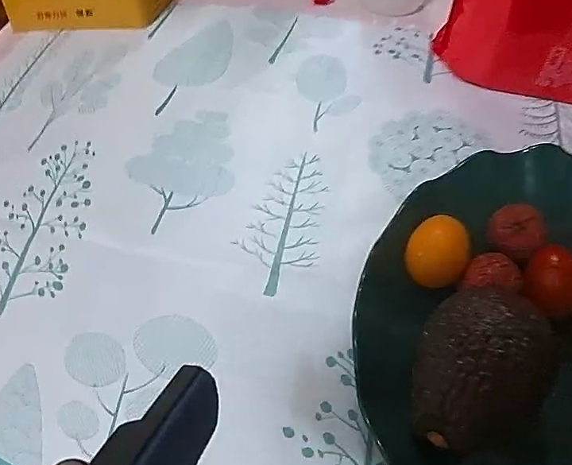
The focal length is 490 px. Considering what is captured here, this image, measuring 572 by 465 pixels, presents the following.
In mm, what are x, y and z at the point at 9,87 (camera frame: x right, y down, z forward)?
(-251, -123, 371)

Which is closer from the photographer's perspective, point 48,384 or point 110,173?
point 48,384

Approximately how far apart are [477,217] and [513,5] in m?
0.135

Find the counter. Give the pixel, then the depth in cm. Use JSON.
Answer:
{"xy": [84, 145], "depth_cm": 32.0}

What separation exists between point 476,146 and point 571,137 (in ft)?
0.251

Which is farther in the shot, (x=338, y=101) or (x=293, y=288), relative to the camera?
(x=338, y=101)

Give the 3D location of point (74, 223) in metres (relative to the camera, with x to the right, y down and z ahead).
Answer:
(-0.133, -0.006, 0.285)

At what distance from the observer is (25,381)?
23.3 centimetres

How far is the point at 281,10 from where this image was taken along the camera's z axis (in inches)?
15.41

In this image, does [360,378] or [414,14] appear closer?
[360,378]

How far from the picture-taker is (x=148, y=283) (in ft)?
0.850

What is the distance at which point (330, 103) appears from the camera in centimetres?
32.3

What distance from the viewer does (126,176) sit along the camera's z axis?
0.301 metres

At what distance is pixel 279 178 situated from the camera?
11.42 inches

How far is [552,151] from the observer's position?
255 millimetres

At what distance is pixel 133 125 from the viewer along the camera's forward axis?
326 mm

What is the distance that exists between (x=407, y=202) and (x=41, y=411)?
0.222 m

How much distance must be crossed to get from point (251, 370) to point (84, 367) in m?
0.091
